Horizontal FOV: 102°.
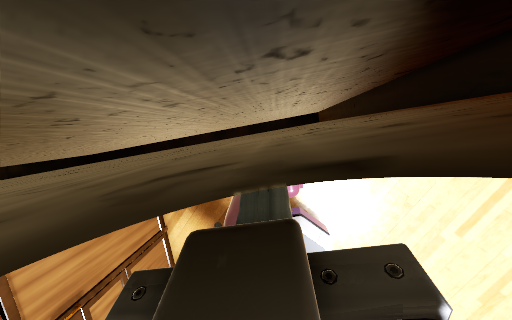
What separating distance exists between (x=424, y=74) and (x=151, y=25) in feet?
1.297

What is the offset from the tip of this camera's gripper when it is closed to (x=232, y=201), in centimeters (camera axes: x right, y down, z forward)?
(-3.8, 3.7, 9.8)

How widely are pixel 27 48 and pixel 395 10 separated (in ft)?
0.615

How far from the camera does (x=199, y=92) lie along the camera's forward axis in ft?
0.753

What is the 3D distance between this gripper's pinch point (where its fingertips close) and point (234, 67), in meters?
0.093

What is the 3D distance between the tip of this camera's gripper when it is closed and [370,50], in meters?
0.151

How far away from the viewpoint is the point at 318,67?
0.215 m

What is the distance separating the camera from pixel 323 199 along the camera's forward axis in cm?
128.8

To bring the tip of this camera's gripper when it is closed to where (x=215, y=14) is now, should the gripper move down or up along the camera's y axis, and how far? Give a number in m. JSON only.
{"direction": "up", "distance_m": 0.079}

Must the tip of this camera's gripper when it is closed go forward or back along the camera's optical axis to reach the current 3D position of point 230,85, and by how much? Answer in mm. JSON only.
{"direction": "forward", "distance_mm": 66}

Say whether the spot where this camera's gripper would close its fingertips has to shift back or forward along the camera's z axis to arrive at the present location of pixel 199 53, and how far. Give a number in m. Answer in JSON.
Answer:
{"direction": "back", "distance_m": 0.028}

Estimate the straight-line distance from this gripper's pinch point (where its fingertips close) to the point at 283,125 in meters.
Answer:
1.124

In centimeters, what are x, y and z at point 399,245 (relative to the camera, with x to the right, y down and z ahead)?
(4.4, 2.6, 6.4)

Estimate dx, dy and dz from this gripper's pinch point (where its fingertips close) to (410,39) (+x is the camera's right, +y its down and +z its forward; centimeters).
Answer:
(12.4, -11.7, 2.0)

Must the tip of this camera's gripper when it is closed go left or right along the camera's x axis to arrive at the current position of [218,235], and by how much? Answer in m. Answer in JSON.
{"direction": "left", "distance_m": 0.018}

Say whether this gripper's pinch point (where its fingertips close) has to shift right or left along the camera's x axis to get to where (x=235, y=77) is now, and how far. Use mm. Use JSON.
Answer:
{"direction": "left", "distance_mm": 28}

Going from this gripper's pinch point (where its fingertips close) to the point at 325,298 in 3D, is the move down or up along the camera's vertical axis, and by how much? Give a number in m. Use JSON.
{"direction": "down", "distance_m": 0.023}

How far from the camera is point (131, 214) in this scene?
2.0cm

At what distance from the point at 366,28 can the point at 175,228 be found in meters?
1.545

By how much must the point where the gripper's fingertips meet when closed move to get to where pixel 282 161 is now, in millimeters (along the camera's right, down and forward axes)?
(-4, -14, -123)
